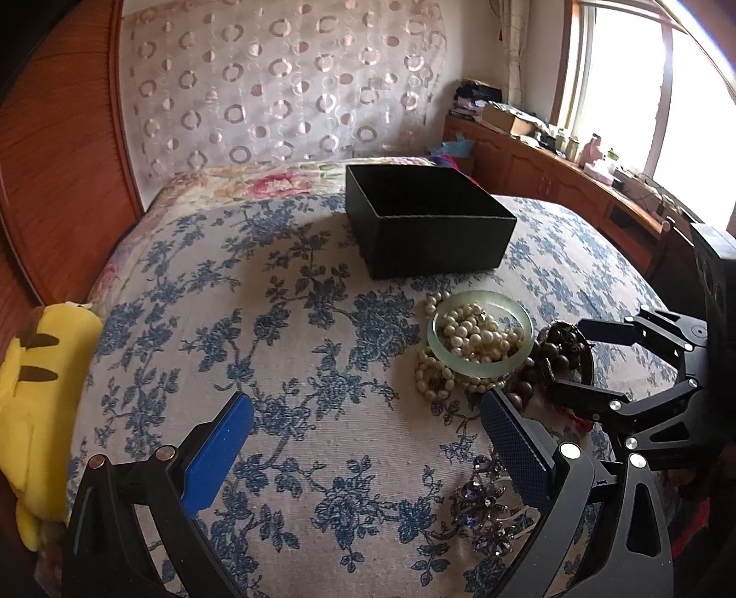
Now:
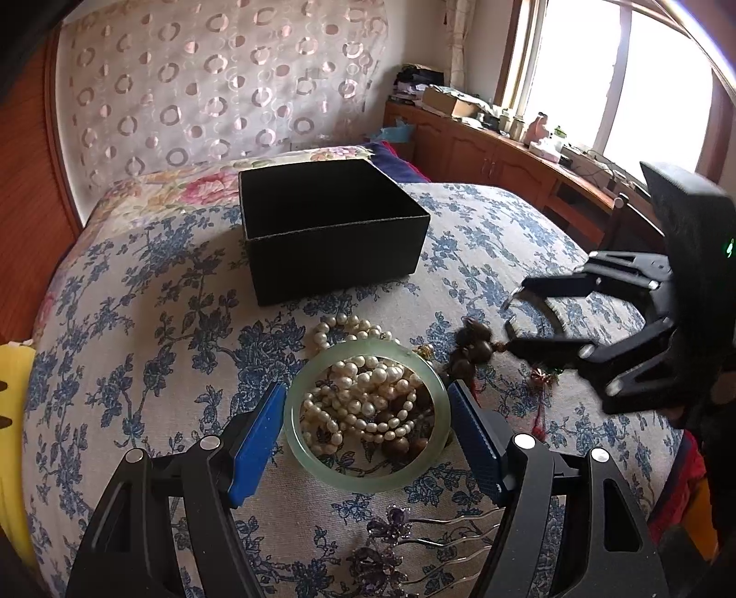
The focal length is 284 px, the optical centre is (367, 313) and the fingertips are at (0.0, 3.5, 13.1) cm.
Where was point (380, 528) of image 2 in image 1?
[484, 463]
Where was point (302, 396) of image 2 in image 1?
[418, 351]
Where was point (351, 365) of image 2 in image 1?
[461, 327]
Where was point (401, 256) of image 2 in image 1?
[491, 252]
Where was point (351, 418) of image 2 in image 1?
[460, 371]
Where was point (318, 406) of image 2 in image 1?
[433, 358]
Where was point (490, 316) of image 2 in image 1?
[558, 309]
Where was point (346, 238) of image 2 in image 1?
[453, 229]
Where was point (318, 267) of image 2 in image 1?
[429, 250]
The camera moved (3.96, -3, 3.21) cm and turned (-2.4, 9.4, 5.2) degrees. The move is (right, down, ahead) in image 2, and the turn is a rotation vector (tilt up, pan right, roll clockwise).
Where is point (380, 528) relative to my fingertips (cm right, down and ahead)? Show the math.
Same point in image 1: (484, 463)
Lens distortion: too large to triangulate
Depth by eye ~ 9.9 cm
Right of the camera ~ 0.6 cm
Down from the camera ~ 9.6 cm
From the fingertips = (right, down, depth) - fingertips = (0.6, 9.6, 9.9) - (0.0, 3.5, 13.1) = (0.6, 6.1, -3.2) cm
Is that point where the fingertips would close? no
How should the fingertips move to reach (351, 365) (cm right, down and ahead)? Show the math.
Same point in image 1: (461, 327)
Lens distortion: small
Corrected for the turn = (461, 327) rotated by (2.4, -9.4, -5.2) degrees = (412, 309)
Disparity in x = 412 - 351 = 61 px
Pixels from centre = 412 - 367 = 45 px
Depth = (focal length * move right - pixels from centre * move ahead) / disparity = (284 * 3.96 - 45 * 3.21) / 61 = (1124.64 - 144.45) / 61 = 980.19 / 61 = 16.1 cm
Right of the camera = (x - centre x) * depth / focal length = (351 - 367) * 16.1 / 284 = -0.9 cm
Down from the camera = (y - centre y) * depth / focal length = (365 - 313) * 16.1 / 284 = 2.9 cm
From the fingertips = (right, down, depth) - fingertips = (-0.9, 2.9, 16.1) - (0.0, 3.5, 13.1) = (-0.9, -0.6, 3.0) cm
Is that point where the fingertips would close? no
